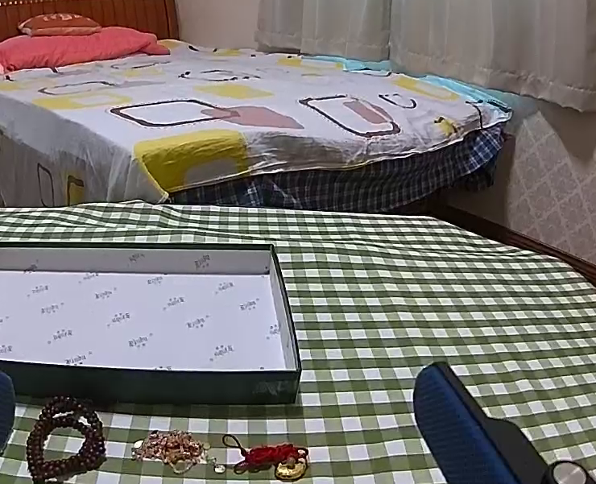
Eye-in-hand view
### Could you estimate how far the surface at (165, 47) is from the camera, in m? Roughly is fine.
Around 2.36 m.

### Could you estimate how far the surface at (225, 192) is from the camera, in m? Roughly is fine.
Around 0.87 m.

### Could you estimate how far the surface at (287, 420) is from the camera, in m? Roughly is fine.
Around 0.36 m.

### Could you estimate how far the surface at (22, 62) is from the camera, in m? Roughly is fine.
Around 1.86 m.

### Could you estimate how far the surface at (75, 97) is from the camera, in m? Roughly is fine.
Around 1.13 m.

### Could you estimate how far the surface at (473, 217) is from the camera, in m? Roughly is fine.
Around 1.90 m.

